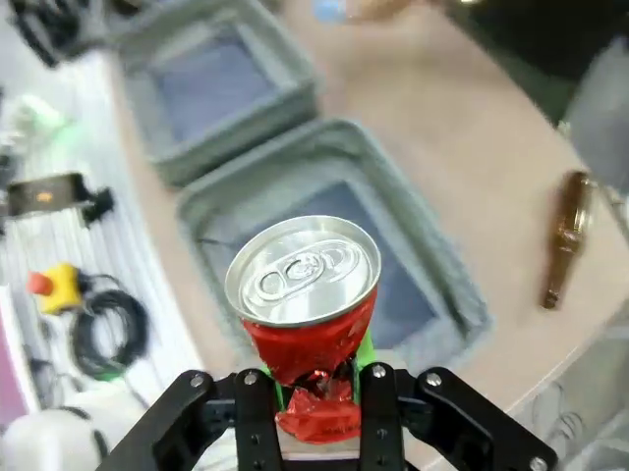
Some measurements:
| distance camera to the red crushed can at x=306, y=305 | 0.11 m |
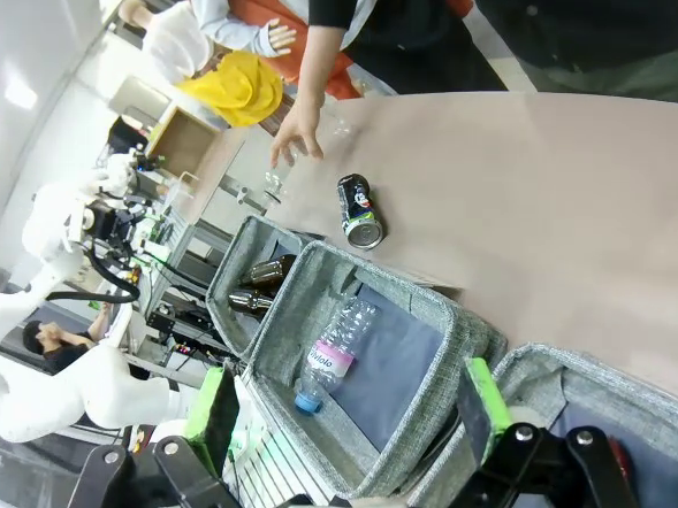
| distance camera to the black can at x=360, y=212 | 0.64 m |
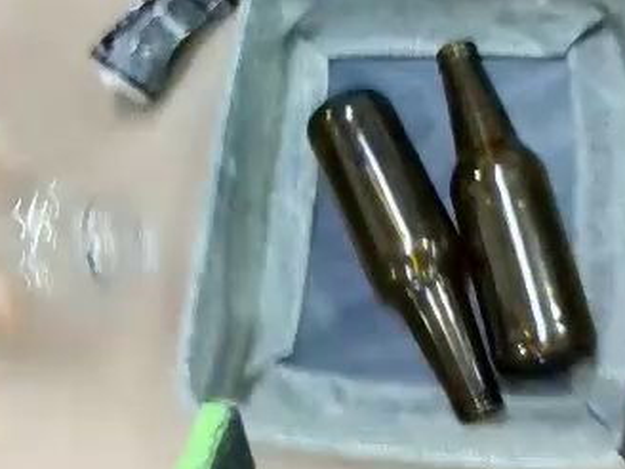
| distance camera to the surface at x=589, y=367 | 0.34 m |
